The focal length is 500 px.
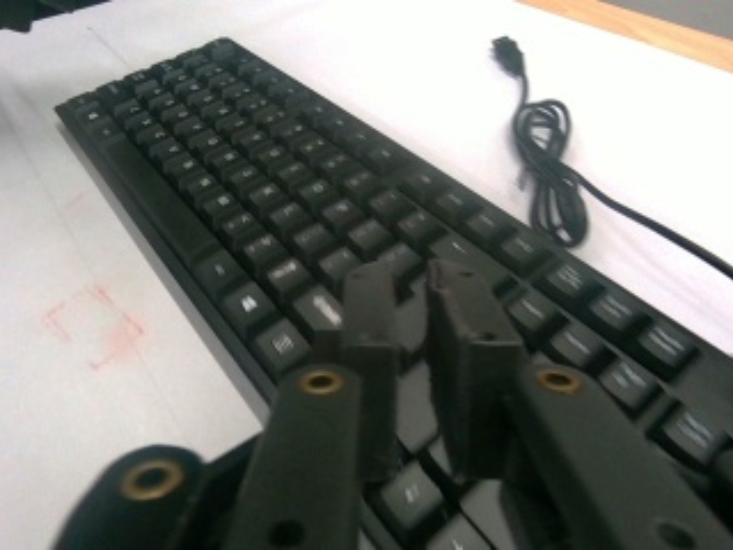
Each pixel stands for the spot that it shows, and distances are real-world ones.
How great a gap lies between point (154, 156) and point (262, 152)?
0.191 ft

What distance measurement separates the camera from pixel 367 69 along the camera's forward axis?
349 millimetres

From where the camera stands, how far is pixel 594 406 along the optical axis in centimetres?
6.6

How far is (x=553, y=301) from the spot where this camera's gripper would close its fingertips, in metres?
0.096

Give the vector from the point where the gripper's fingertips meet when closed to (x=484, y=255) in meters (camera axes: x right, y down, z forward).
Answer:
(0.038, -0.014, 0.085)

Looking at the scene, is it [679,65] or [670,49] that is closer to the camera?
[679,65]

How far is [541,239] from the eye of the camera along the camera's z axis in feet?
0.666

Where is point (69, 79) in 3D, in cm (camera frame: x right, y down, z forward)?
(-21.8, -14.4, 36.2)

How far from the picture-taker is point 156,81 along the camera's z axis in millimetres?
316

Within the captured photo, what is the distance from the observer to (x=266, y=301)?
0.190m

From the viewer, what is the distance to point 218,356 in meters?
0.197

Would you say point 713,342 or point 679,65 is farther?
point 679,65

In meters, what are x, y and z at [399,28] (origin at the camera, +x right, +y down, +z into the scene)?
(0.026, -0.195, 0.392)

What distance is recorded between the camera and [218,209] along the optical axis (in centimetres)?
22.6

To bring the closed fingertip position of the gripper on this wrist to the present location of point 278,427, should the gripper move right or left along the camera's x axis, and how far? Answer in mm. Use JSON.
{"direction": "left", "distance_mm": 19}

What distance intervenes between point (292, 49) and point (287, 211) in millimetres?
212

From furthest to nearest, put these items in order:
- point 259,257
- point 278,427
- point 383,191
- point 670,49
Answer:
point 670,49
point 383,191
point 259,257
point 278,427

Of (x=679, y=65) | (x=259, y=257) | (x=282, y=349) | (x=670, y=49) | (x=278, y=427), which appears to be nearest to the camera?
(x=278, y=427)

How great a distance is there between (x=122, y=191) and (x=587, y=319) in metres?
0.222

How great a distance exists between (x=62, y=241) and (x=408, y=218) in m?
0.174

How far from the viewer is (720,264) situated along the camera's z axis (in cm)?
15.8

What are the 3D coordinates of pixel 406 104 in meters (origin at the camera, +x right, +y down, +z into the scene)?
(0.026, -0.109, 0.317)

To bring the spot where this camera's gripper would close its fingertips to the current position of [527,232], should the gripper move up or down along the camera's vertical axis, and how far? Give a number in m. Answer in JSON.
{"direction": "up", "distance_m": 0.024}

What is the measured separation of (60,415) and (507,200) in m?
0.217

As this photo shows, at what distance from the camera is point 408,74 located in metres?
0.342

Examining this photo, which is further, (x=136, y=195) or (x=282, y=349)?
(x=136, y=195)

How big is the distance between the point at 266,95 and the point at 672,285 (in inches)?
9.33
